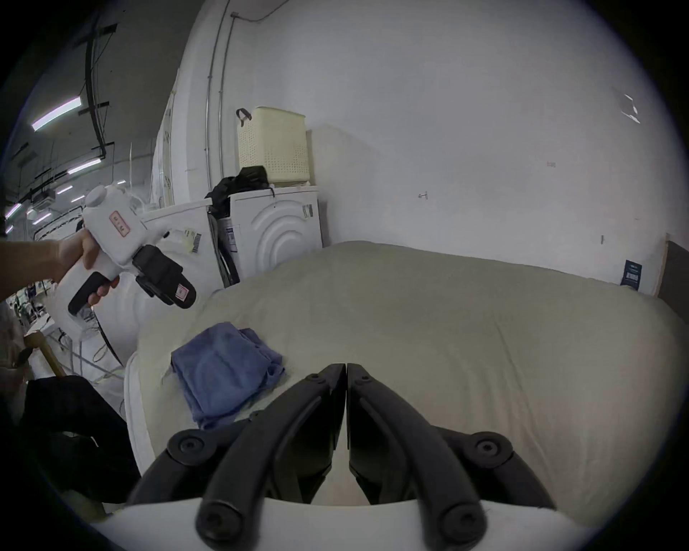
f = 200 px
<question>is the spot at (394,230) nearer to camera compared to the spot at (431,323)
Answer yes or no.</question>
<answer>no</answer>
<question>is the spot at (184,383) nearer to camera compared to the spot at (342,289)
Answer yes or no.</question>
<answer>yes</answer>
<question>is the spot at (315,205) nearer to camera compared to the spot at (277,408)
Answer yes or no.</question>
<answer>no</answer>
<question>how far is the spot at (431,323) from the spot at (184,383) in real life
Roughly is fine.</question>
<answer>482 mm</answer>
